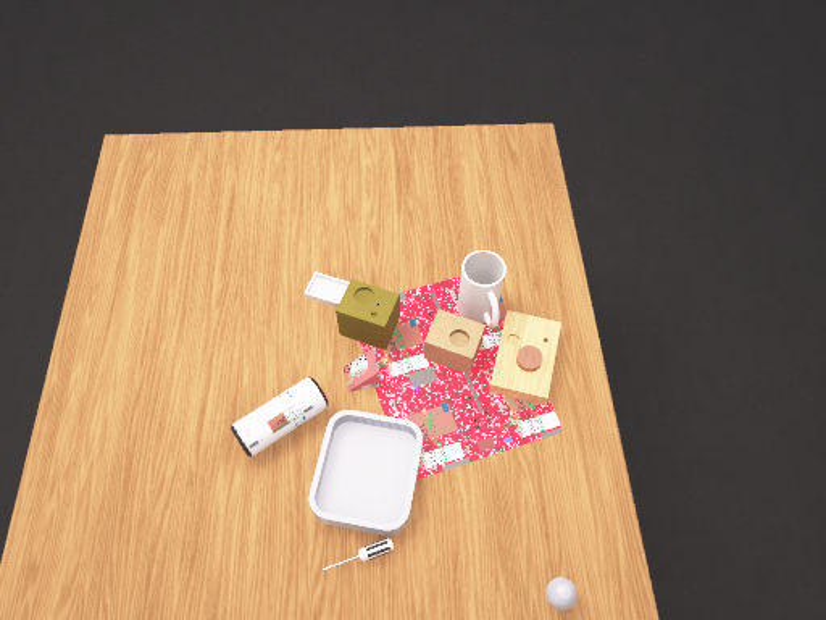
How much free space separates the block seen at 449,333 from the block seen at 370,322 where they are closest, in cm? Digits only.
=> 5.9
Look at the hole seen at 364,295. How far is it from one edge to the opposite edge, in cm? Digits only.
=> 3.0
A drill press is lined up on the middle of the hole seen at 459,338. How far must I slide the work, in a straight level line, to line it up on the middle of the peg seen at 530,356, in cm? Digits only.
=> 10.8
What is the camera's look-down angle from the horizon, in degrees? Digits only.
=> 59
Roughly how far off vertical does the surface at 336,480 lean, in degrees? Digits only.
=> 90
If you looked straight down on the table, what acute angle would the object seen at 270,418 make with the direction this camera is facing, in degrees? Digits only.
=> 52
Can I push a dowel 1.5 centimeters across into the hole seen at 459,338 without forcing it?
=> Yes.
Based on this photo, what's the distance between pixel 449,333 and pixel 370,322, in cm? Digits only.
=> 11.9
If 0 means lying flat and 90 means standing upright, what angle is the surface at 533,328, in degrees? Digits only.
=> 0
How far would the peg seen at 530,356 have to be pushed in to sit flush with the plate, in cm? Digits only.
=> 1.2
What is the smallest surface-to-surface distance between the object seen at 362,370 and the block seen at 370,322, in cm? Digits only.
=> 2.5
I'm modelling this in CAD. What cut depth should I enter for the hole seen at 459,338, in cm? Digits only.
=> 1.1
